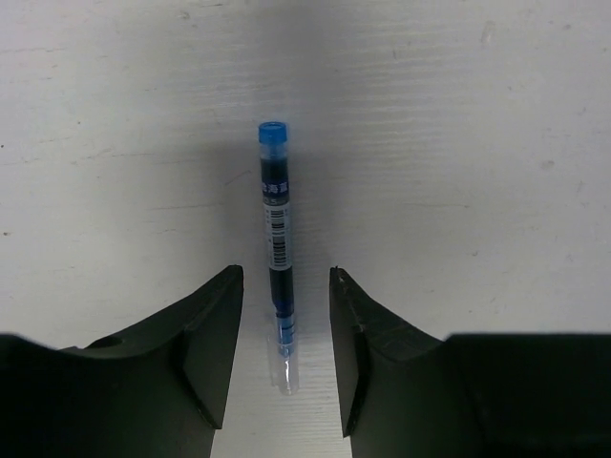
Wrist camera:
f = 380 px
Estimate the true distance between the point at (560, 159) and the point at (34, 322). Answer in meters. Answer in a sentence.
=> The estimated distance from the point at (34, 322) to the point at (560, 159) is 0.241m.
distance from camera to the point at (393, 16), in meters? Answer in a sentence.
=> The camera sees the point at (393, 16) at a depth of 0.110m.
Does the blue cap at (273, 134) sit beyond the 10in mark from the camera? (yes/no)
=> No.
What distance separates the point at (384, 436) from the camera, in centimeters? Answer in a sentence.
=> Relative to the camera, the point at (384, 436) sits at a depth of 6.1cm.
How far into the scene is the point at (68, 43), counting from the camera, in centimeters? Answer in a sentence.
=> The distance between the lens and the point at (68, 43) is 11.4cm.
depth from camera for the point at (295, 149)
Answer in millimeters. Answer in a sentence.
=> The depth of the point at (295, 149) is 133mm.
